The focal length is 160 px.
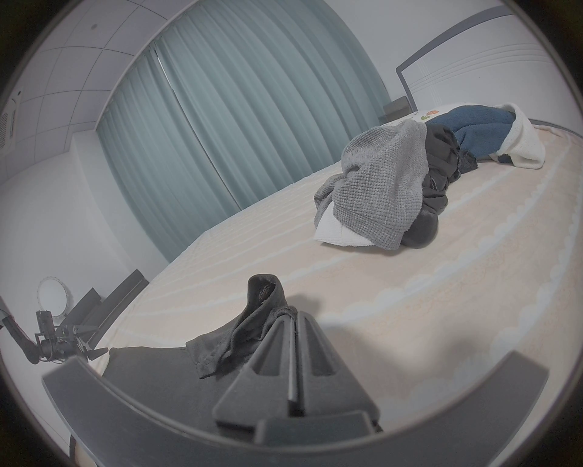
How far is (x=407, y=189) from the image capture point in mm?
132

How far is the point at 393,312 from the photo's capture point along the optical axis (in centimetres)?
10.1

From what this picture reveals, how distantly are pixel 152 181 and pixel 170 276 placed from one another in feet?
5.07

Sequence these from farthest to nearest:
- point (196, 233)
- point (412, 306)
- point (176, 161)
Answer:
point (196, 233) > point (176, 161) > point (412, 306)

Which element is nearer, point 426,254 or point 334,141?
point 426,254

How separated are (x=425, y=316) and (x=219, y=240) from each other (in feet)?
2.37

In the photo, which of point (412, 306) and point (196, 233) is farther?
point (196, 233)

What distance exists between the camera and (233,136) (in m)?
1.23

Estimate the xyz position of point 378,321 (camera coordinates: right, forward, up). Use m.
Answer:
(0.067, 0.102, -0.068)

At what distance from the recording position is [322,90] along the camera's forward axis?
3.316 ft

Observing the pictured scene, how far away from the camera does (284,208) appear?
1.784 ft

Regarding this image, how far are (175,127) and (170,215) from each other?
1005mm

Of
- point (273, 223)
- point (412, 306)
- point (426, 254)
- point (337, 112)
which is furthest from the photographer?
point (337, 112)

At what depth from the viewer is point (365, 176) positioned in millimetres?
137

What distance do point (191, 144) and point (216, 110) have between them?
413mm

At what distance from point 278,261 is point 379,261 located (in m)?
0.15

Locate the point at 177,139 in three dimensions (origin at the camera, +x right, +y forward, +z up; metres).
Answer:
(-1.145, 1.223, 0.942)

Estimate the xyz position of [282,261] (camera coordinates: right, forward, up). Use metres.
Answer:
(-0.014, 0.248, -0.045)

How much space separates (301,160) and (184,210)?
1393mm

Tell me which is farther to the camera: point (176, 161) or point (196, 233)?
point (196, 233)

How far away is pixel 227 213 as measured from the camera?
5.131 ft

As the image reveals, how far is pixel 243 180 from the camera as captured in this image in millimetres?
1402

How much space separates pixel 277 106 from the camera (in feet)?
3.59
